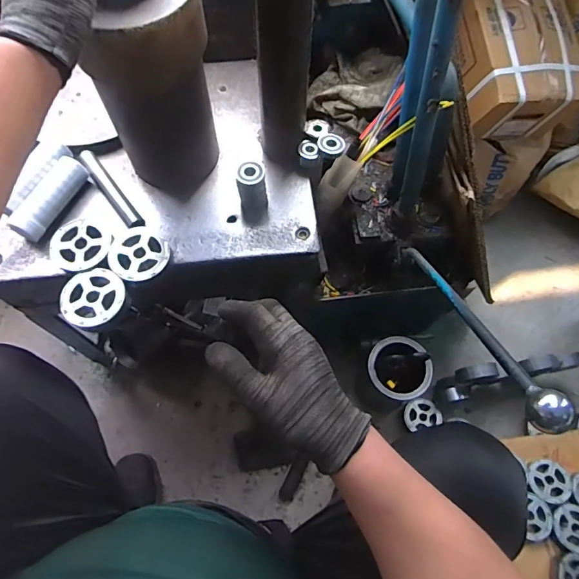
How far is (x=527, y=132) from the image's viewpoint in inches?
39.09

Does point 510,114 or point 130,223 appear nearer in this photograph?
point 130,223

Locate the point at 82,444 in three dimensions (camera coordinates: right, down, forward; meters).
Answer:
(-0.256, 0.192, 0.539)

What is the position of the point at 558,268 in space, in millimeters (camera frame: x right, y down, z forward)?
(687, -54, 1112)

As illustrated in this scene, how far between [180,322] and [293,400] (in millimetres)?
614

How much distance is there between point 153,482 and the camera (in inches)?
34.15

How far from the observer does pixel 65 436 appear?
532mm

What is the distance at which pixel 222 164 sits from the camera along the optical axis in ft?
2.18

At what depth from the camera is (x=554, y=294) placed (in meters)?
1.08

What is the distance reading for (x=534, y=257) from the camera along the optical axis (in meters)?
1.12

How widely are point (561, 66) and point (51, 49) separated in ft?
3.13

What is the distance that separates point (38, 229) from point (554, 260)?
1144 millimetres

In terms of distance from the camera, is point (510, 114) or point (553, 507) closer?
point (553, 507)

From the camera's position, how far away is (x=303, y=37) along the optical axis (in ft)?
1.60

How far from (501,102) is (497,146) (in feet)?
0.54

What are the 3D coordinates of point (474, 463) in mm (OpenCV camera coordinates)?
(184, 173, 432)

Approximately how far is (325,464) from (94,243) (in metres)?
0.42

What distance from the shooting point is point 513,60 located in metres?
0.87

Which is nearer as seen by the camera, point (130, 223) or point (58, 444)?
point (58, 444)

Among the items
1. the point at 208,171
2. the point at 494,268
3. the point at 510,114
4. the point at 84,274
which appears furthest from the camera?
the point at 494,268

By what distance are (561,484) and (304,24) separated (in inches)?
36.18

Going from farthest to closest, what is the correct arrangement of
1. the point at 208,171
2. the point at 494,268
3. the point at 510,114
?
the point at 494,268
the point at 510,114
the point at 208,171

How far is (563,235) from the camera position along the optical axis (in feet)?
3.64
